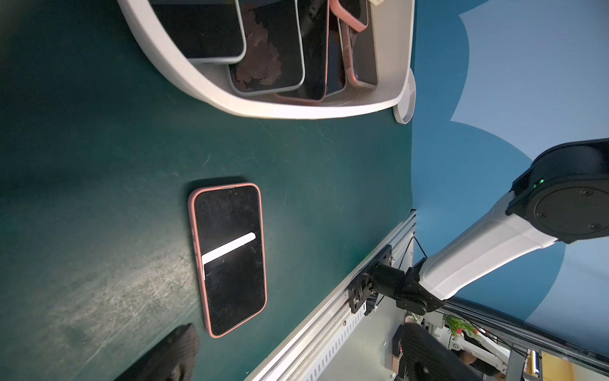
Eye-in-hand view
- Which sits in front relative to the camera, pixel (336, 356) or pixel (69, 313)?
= pixel (69, 313)
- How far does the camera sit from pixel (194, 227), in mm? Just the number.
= 193
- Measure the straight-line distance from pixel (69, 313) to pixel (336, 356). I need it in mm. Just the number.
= 432
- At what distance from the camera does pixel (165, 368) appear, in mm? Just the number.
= 74
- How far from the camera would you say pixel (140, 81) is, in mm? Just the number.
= 158
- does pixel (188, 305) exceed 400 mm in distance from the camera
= No.
